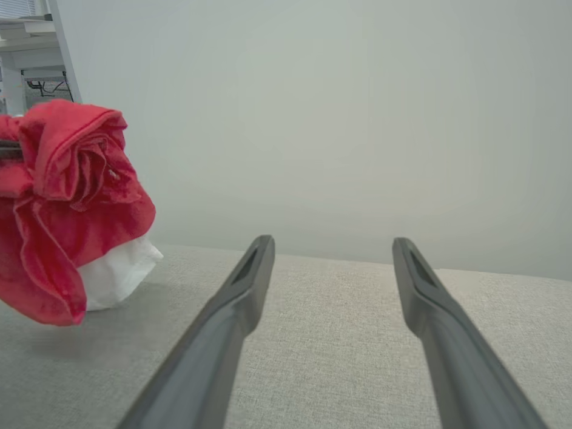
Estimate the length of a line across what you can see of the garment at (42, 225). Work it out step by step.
Actual span ≈ 17.2 cm
Opposite edges: (25, 112), (58, 326)
Span in pixels = √((58 − 25)² + (326 − 112)²) = 217 px
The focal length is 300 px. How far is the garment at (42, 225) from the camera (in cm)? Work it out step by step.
Depth = focal length × actual span / span in pixels = 300 × 17.2 / 217 = 23.8 cm
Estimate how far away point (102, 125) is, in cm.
23.3
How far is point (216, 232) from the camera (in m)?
0.769
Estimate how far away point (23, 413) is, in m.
0.226
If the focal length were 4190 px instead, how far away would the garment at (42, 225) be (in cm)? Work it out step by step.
Depth = focal length × actual span / span in pixels = 4190 × 17.2 / 217 = 332.1 cm
